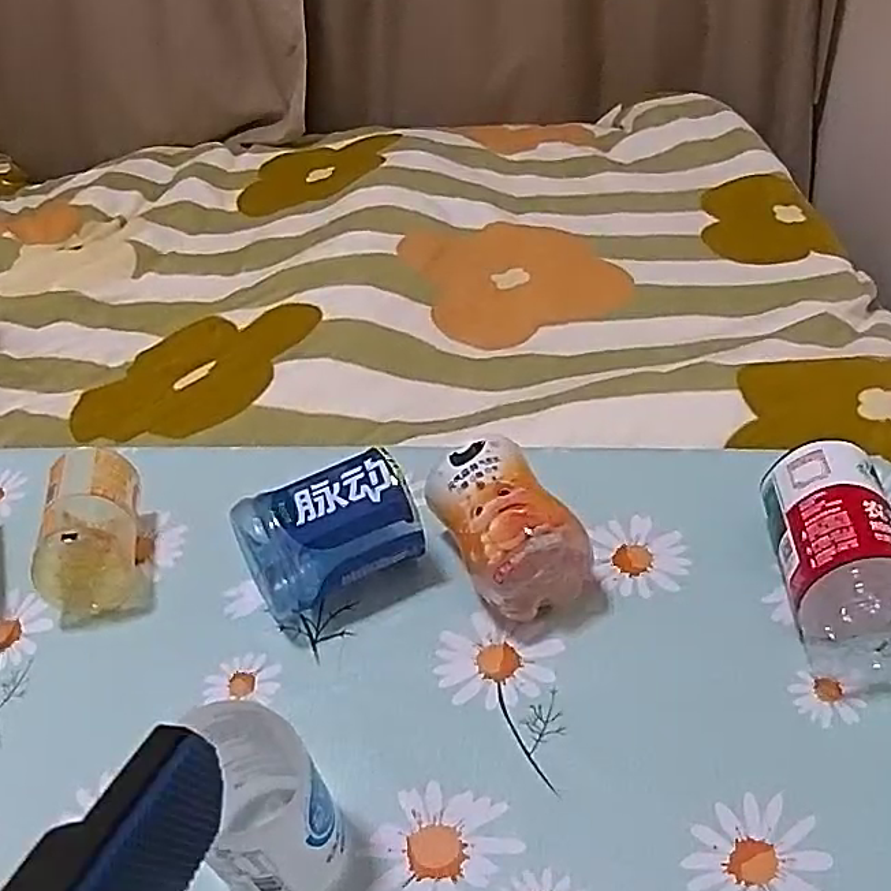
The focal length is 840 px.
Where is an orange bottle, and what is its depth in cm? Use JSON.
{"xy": [511, 535], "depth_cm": 39.0}
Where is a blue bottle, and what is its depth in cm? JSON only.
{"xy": [331, 541], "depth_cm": 39.2}
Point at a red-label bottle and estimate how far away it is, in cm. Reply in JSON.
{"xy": [843, 559], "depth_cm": 38.0}
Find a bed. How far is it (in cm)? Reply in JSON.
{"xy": [433, 279], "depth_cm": 98.2}
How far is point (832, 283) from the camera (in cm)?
96.9
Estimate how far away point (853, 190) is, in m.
1.349
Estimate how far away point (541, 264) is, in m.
1.041
